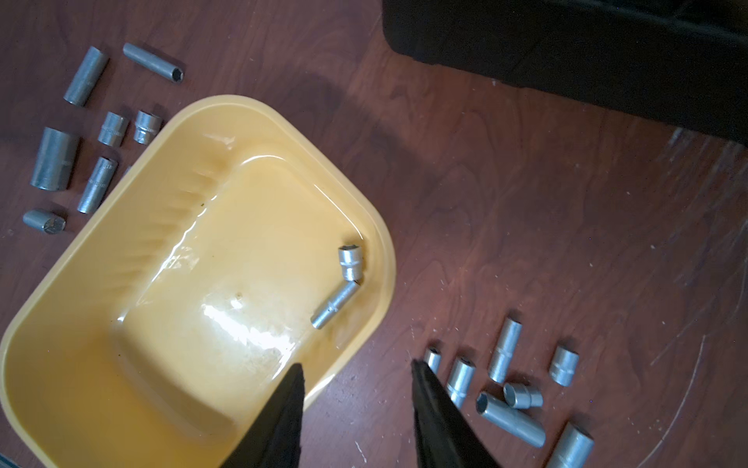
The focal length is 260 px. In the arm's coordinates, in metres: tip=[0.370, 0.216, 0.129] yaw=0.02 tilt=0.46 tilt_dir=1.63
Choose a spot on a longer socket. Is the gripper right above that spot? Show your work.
Longer socket: pixel (335, 304)
Going straight down, the gripper lands at: (367, 326)
Offset right in the image ≈ -0.025 m
Offset up in the image ≈ -0.002 m
Image right, in the arm's axes = (cos(yaw), sin(yaw)) = (cos(0.02), sin(0.02)) = (1.000, 0.020)
Image up, in the arm's axes = (-sin(yaw), cos(yaw)) = (-0.020, 1.000)
Move = offset right * image right + offset up * image up = -0.025 * (1.000, 0.020) + (-0.002) * (-0.020, 1.000) = (-0.025, -0.003) m
Goal = tip + move = (0.370, 0.216) + (-0.025, -0.003) = (0.345, 0.213) m
Length of the move = sqrt((-0.025)^2 + (-0.003)^2) = 0.025 m
Lined up (within 0.02 m)? 0.025 >= 0.02, so no
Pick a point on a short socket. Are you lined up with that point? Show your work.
Short socket: pixel (350, 264)
Going straight down, the gripper lands at: (367, 326)
Offset right in the image ≈ -0.013 m
Offset up in the image ≈ 0.027 m
Image right, in the arm's axes = (cos(yaw), sin(yaw)) = (cos(0.02), sin(0.02)) = (1.000, 0.020)
Image up, in the arm's axes = (-sin(yaw), cos(yaw)) = (-0.020, 1.000)
Move = offset right * image right + offset up * image up = -0.013 * (1.000, 0.020) + 0.027 * (-0.020, 1.000) = (-0.014, 0.027) m
Goal = tip + move = (0.370, 0.216) + (-0.014, 0.027) = (0.356, 0.243) m
Length of the move = sqrt((-0.014)^2 + 0.027^2) = 0.030 m
Lined up (within 0.02 m)? 0.030 >= 0.02, so no
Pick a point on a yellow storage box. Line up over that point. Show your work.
Yellow storage box: pixel (160, 183)
Going straight down, the gripper lands at: (367, 326)
Offset right in the image ≈ -0.137 m
Offset up in the image ≈ 0.079 m
Image right, in the arm's axes = (cos(yaw), sin(yaw)) = (cos(0.02), sin(0.02)) = (1.000, 0.020)
Image up, in the arm's axes = (-sin(yaw), cos(yaw)) = (-0.020, 1.000)
Move = offset right * image right + offset up * image up = -0.137 * (1.000, 0.020) + 0.079 * (-0.020, 1.000) = (-0.139, 0.076) m
Goal = tip + move = (0.370, 0.216) + (-0.139, 0.076) = (0.231, 0.292) m
Length of the move = sqrt((-0.139)^2 + 0.076^2) = 0.158 m
Already lined up (within 0.02 m)? 0.158 >= 0.02, so no
